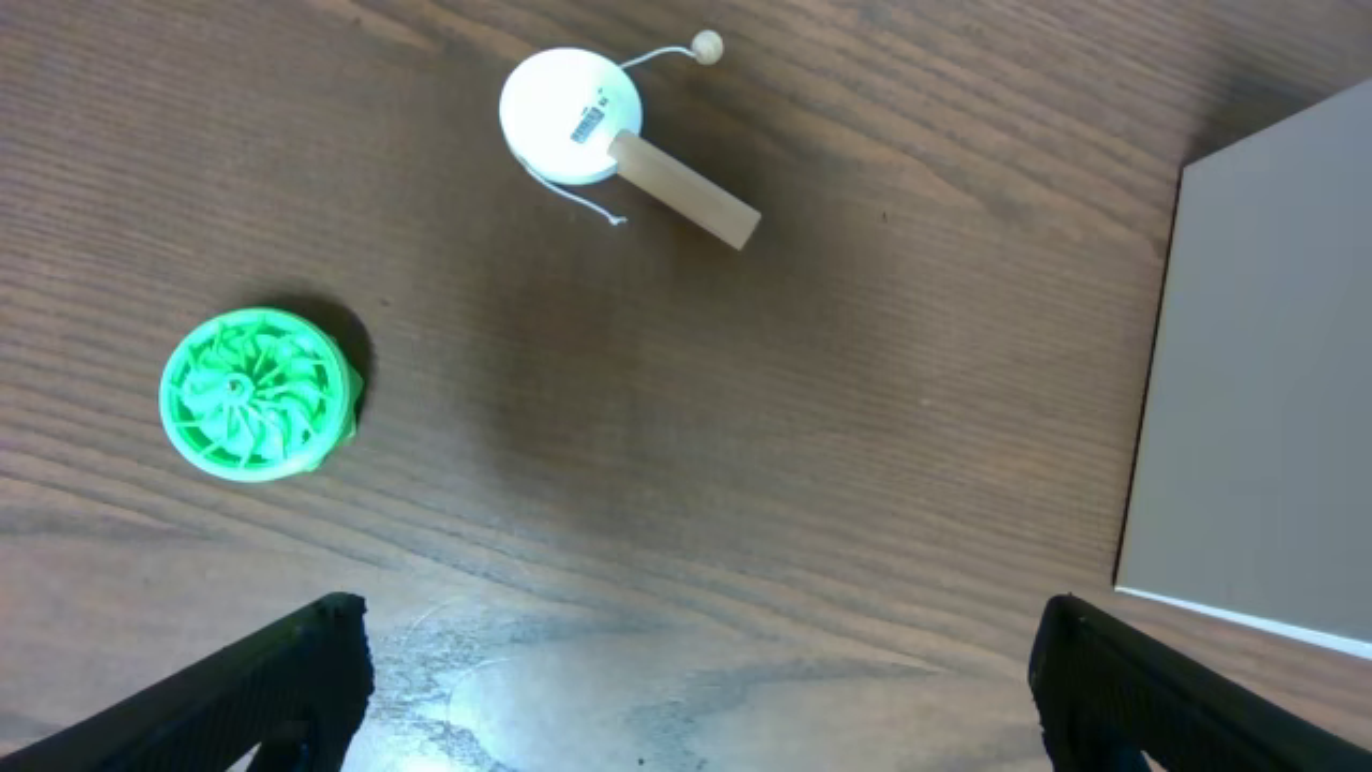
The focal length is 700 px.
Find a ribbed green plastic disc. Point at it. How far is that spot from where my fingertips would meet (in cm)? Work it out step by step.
Where the fingertips would meet: pixel (684, 634), depth ≈ 9.5 cm
Ribbed green plastic disc: pixel (260, 378), depth ≈ 20.6 cm
Ahead = object depth − fingertip depth = 20.6 − 9.5 = 11.1 cm
Right of the fingertips ≈ -12.7 cm
Down from the fingertips ≈ -3.7 cm
Distance = √(ahead² + right² + down²) = √(11.1² + (-12.7)² + (-3.7)²) = 17.3 cm
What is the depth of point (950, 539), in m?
0.265
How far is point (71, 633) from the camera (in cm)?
20.9
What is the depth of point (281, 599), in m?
0.220
